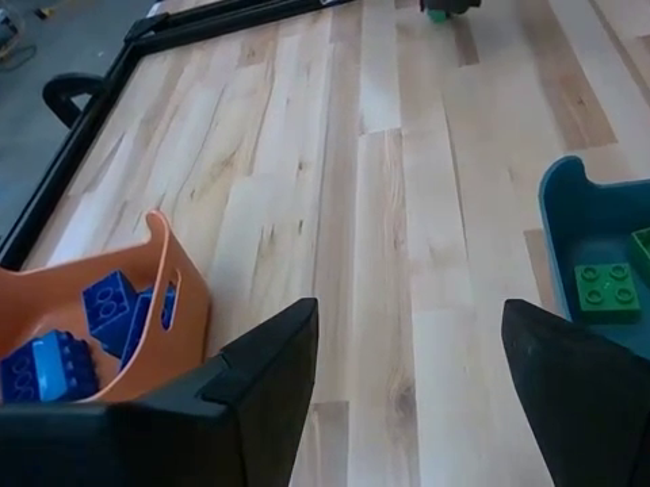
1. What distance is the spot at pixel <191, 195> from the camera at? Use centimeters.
47.2 cm
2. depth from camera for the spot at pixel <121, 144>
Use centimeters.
58.0 cm
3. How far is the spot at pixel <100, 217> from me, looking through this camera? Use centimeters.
49.9 cm
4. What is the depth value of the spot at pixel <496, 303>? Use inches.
11.4 in
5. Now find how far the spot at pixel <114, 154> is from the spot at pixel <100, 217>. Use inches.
4.3 in
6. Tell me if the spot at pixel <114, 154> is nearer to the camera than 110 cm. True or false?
true
